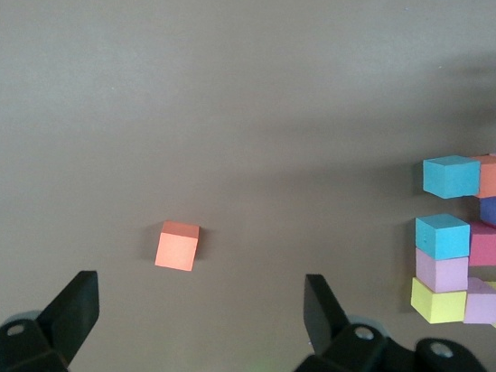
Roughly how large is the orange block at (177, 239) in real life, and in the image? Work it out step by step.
Actual size ≈ 7.7 cm
Endpoints: (173, 267), (181, 223)
Apparent size = √((181 - 173)² + (267 - 223)²) = 45 px
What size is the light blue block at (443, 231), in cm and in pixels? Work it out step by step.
Actual size ≈ 8.2 cm
Endpoints: (443, 214), (443, 258)
Apparent size = 258 - 214 = 44 px
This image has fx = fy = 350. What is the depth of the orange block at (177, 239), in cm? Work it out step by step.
Distance = focal length × actual size / apparent size = 350 × 7.7 / 45 = 59.9 cm
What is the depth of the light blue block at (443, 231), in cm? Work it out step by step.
Distance = focal length × actual size / apparent size = 350 × 8.2 / 44 = 65.2 cm
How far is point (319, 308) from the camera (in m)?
0.13
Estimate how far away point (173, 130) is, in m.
0.60
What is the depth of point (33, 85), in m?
0.58
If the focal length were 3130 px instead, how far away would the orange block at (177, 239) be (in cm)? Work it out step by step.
Distance = focal length × actual size / apparent size = 3130 × 7.7 / 45 = 535.6 cm
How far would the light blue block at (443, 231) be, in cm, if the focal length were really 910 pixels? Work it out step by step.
Distance = focal length × actual size / apparent size = 910 × 8.2 / 44 = 169.6 cm
